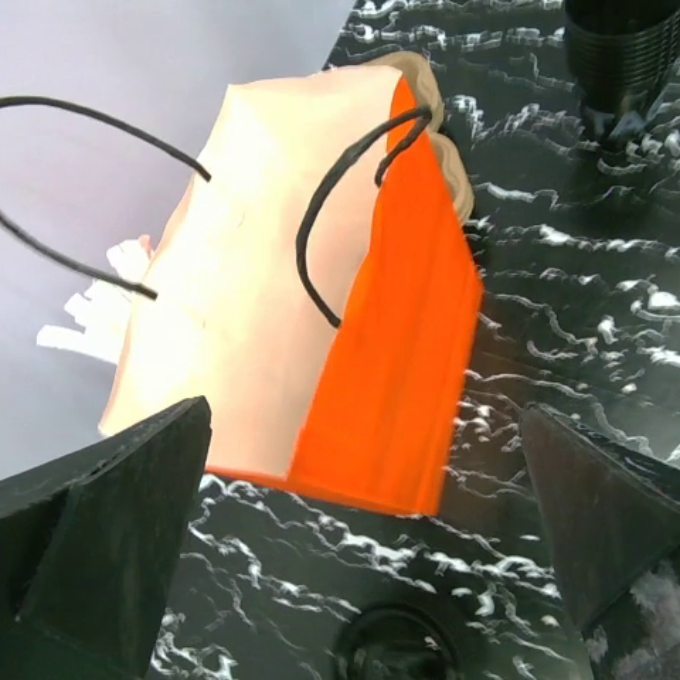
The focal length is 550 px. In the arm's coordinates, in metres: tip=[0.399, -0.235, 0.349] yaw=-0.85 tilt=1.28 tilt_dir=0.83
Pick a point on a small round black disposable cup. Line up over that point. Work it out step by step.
Small round black disposable cup: at (622, 43)
Spot straight below the gripper: (519, 523)
Offset right in the image ~ 0.121 m
Offset up in the image ~ 0.313 m
Image right, in the arm's axes = (cos(yaw), sin(yaw)) = (cos(-0.85), sin(-0.85)) = (0.660, -0.751)
Image up, in the arm's axes = (-sin(yaw), cos(yaw)) = (0.751, 0.660)
Move = offset right * image right + offset up * image up = 0.121 * (0.660, -0.751) + 0.313 * (0.751, 0.660) = (0.315, 0.116) m
Goal = tip + move = (0.399, -0.235) + (0.315, 0.116) = (0.714, -0.119) m
Length of the move = sqrt(0.315**2 + 0.116**2) = 0.336 m
Lined up before moving (within 0.02 m)? 0.336 >= 0.02, so no
